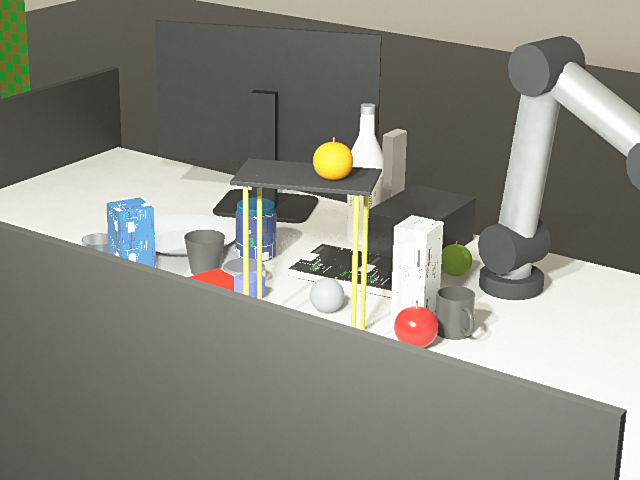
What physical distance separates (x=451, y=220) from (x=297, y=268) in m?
0.35

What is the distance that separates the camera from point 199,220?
304.4 centimetres

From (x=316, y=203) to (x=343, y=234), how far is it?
187mm

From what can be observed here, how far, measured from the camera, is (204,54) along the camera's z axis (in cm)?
307.0

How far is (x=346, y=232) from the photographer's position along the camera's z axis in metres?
3.04

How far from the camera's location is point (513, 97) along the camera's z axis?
21.207ft

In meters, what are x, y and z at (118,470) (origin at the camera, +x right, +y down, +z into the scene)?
(-0.336, 0.385, 2.295)

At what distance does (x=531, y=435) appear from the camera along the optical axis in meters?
1.80

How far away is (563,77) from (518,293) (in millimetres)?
445

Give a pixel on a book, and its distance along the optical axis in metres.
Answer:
(340, 269), 2.795 metres

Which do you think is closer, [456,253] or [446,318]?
[446,318]

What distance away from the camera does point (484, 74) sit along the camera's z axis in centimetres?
685.5

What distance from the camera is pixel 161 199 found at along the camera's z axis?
3217 millimetres

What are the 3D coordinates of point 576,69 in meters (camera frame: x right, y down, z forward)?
(0.470, -0.312, 2.520)

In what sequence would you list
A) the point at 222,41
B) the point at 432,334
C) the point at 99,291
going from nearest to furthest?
the point at 99,291 → the point at 432,334 → the point at 222,41

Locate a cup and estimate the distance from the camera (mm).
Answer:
(204, 250), 2758 mm

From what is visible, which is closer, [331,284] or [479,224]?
[331,284]

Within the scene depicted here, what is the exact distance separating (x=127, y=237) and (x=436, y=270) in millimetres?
588

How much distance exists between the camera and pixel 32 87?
6.50m
